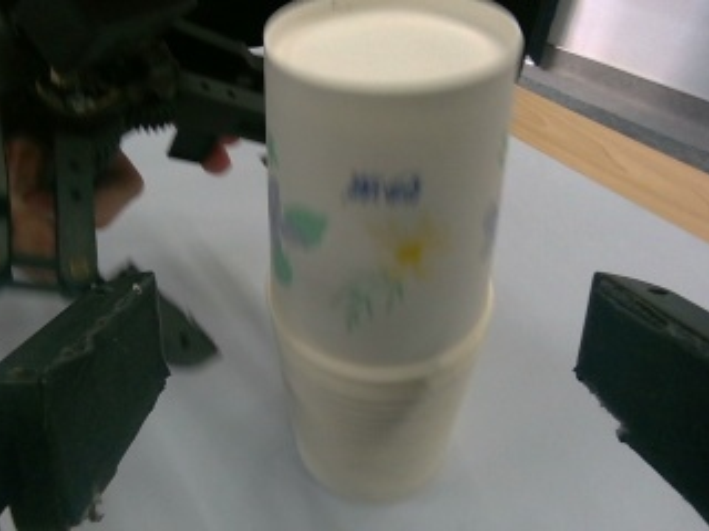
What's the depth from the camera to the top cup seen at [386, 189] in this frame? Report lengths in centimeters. 11.2 centimeters.
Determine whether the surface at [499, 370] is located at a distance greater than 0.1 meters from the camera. Yes.
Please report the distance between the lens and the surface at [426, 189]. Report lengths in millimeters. 113 millimeters.
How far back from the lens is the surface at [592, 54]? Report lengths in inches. 68.8 inches.
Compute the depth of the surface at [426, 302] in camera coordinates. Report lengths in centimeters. 13.2 centimeters.
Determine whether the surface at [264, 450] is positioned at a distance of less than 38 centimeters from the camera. Yes.
